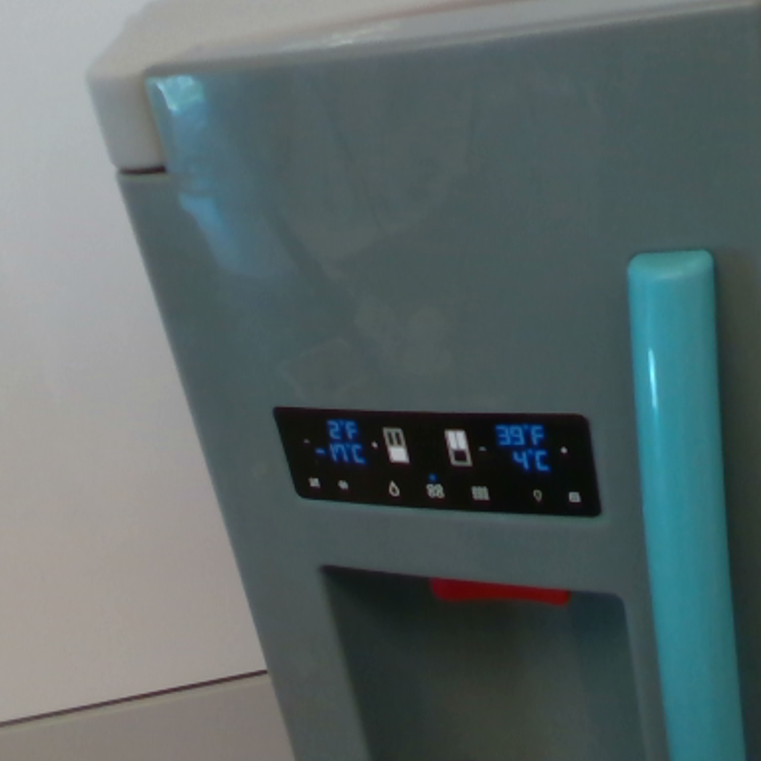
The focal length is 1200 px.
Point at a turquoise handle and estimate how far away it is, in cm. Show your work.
Location: (690, 580)
Edge pixels: (649, 577), (730, 572)
Size in pixels = √((730 − 649)² + (577 − 572)²) = 81 px
Actual size ≈ 1.8 cm
Depth = focal length × actual size ÷ size in pixels = 1200 × 1.8 ÷ 81 = 26.7 cm
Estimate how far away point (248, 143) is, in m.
0.280
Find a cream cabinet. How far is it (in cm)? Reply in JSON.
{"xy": [127, 105], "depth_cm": 28.7}
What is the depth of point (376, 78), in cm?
26.0
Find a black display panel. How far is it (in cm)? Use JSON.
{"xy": [433, 461], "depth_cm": 30.3}
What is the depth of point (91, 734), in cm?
64.2
